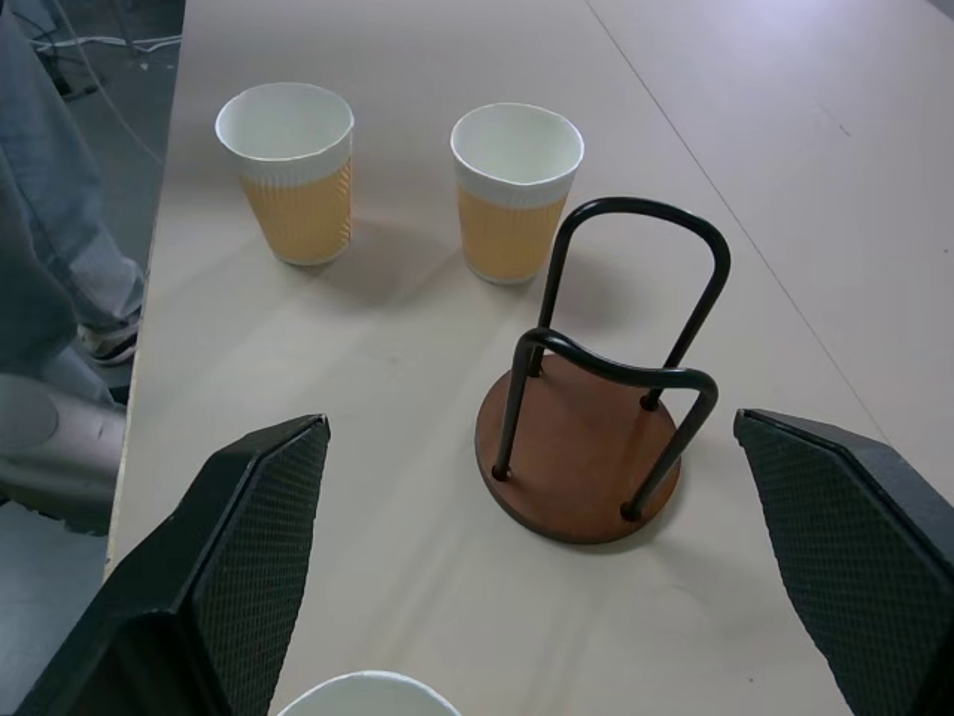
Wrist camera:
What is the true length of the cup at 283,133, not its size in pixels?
~3.9 inches
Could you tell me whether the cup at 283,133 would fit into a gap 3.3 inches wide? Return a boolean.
True
